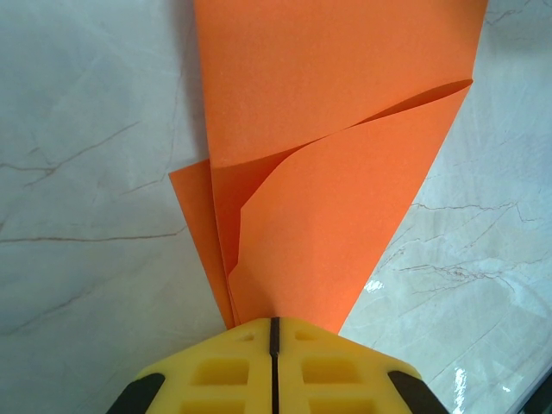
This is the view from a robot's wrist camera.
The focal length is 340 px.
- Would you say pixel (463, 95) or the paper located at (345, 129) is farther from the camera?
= pixel (463, 95)
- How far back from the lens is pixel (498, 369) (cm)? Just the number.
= 20.1
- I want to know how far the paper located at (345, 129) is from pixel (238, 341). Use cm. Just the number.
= 5.8
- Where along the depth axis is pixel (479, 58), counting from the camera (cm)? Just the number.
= 11.6
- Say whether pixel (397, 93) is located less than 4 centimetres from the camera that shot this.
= No.
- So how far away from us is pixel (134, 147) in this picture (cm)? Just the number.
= 6.4
